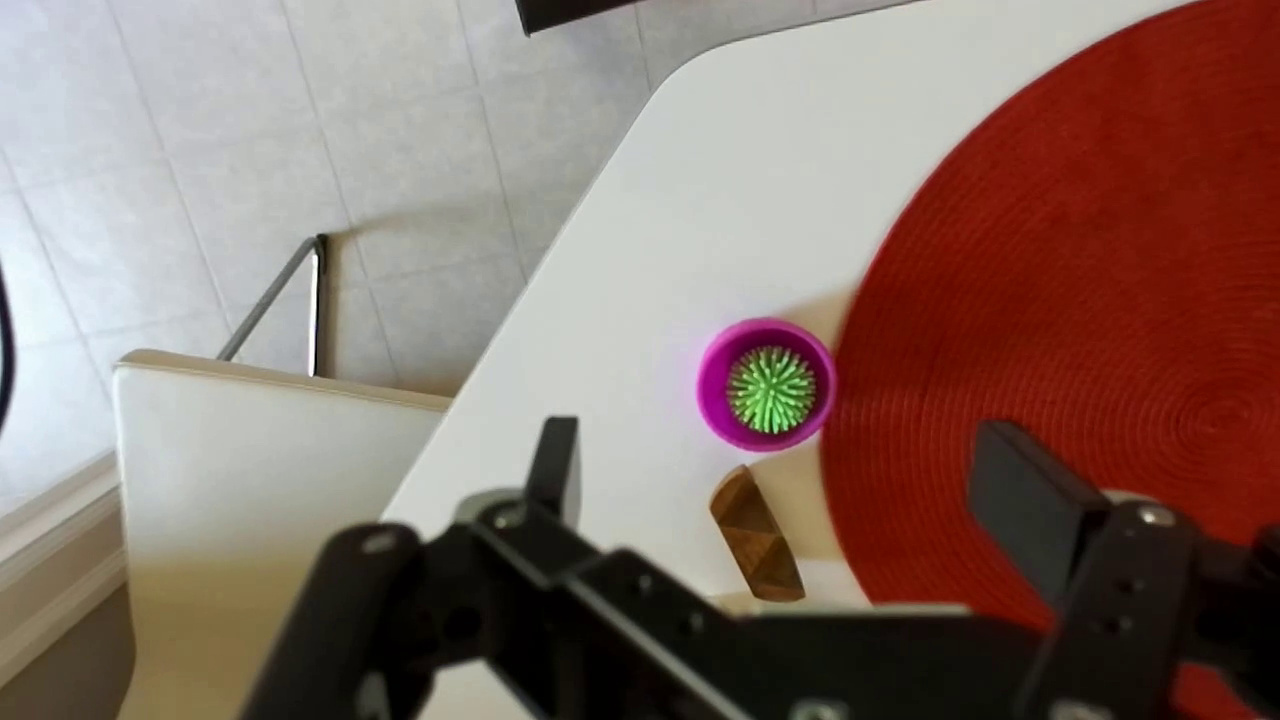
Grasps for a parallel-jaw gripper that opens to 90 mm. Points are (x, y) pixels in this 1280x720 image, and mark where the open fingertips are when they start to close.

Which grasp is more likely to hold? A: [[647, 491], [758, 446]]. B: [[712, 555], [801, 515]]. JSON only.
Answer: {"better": "B", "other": "slips"}

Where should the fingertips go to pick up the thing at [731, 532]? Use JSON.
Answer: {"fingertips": [[710, 544], [793, 510]]}

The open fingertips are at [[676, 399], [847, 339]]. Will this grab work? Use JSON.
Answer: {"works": true}

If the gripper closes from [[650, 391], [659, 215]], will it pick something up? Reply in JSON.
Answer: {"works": false, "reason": "misses"}

